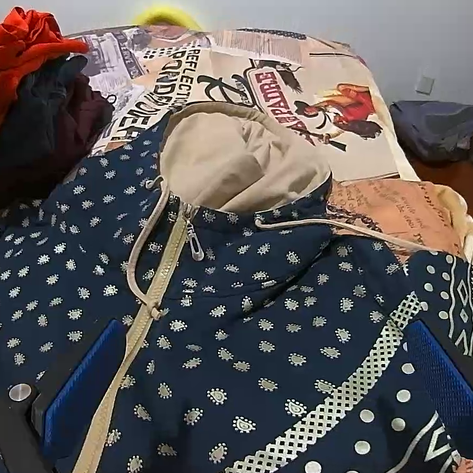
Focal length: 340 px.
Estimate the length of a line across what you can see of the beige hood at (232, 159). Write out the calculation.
Real span: about 19.6 cm
Edge pixels: (163, 144), (327, 180)
Apparent span = sqrt((327 - 163)^2 + (180 - 144)^2) = 168 px
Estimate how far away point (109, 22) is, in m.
1.169
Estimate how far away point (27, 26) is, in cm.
23.8
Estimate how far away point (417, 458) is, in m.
0.128
